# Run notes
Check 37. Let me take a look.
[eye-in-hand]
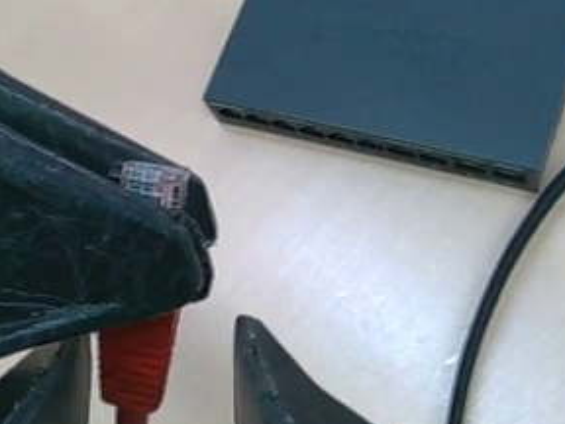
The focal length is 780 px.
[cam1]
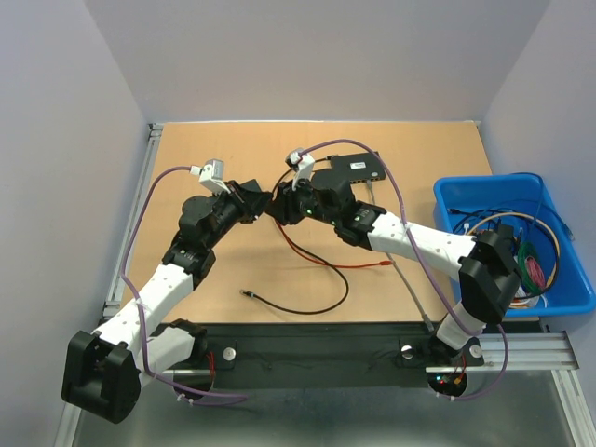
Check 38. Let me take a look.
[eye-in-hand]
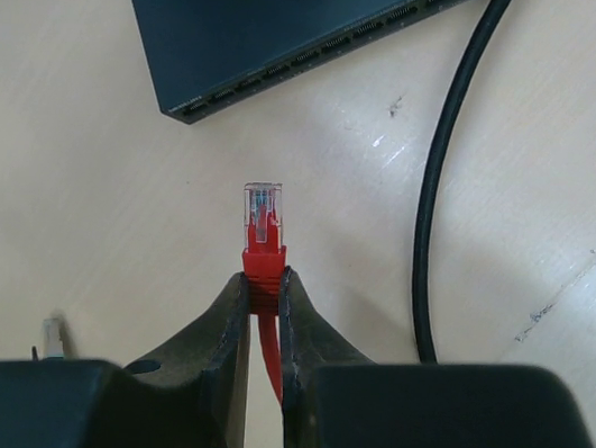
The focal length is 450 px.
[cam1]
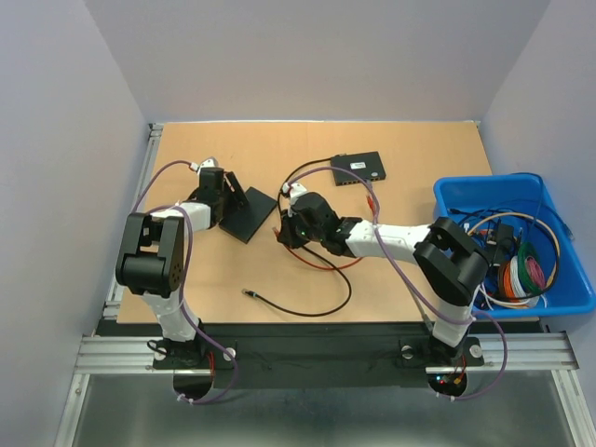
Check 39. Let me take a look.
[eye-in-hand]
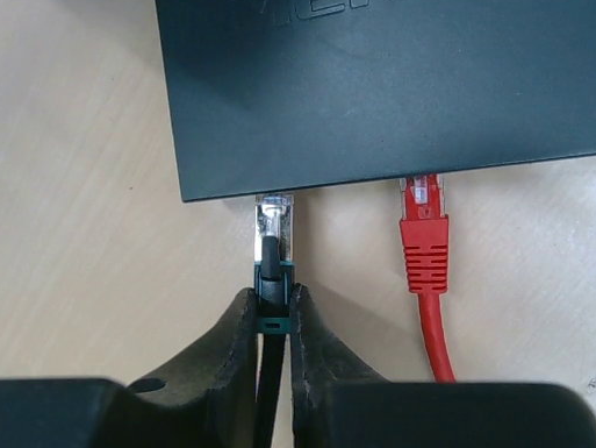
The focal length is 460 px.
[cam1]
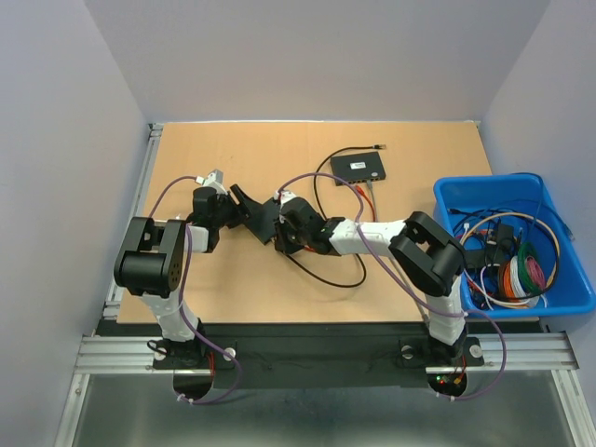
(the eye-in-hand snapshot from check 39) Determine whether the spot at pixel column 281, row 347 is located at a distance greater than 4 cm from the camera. yep
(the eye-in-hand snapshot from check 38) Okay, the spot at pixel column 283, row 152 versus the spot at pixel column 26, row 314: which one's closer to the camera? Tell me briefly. The nearer one is the spot at pixel column 283, row 152.
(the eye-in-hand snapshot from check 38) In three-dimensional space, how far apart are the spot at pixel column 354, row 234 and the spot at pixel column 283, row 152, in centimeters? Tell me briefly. About 5.2 cm, straight-line.
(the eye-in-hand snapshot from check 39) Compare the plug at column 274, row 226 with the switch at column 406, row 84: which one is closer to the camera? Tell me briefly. That's the switch.
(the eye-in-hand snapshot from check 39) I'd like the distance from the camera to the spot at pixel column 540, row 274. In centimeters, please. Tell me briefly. It's 13.3 cm away.
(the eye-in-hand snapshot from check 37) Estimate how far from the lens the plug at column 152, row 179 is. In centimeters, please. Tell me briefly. Its depth is about 12.0 cm.
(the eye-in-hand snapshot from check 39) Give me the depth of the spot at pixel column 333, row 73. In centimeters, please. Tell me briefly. The spot at pixel column 333, row 73 sits about 12.0 cm away.
